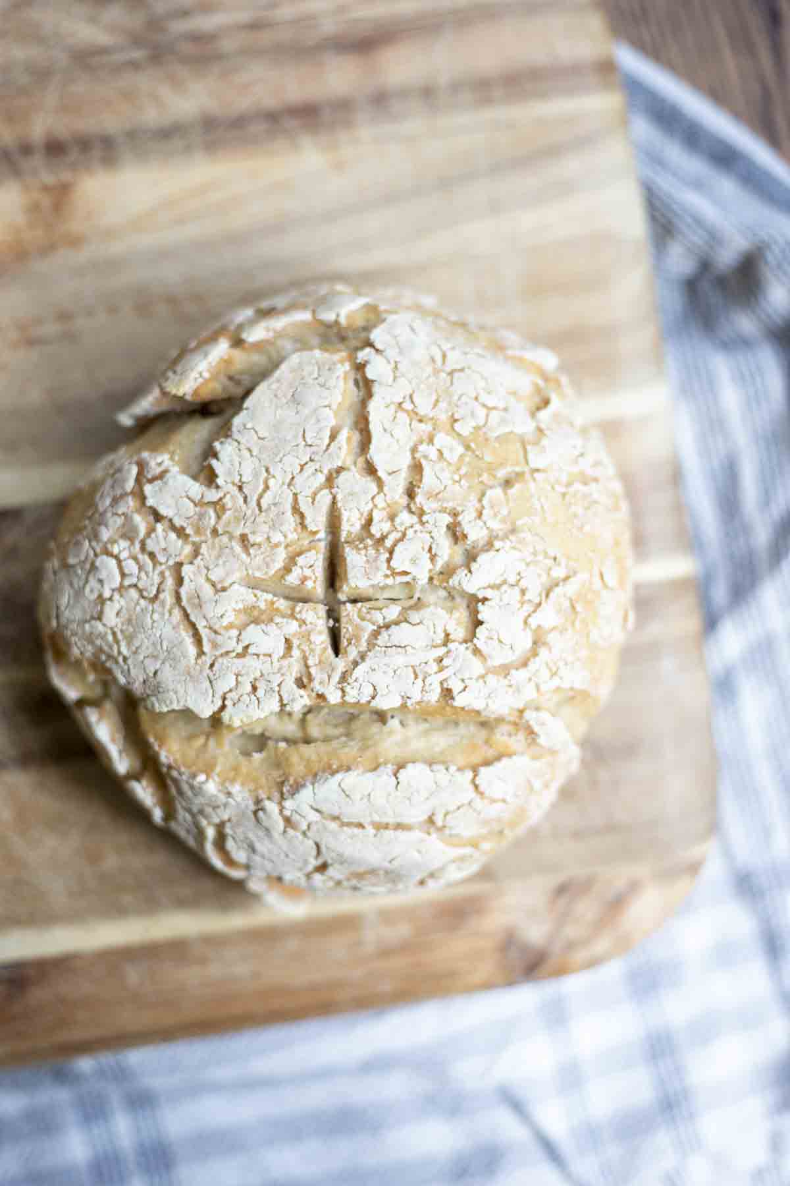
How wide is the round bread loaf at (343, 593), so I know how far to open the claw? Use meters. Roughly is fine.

Roughly 0.20 meters.

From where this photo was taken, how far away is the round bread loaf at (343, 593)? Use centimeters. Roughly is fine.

Roughly 53 centimeters.

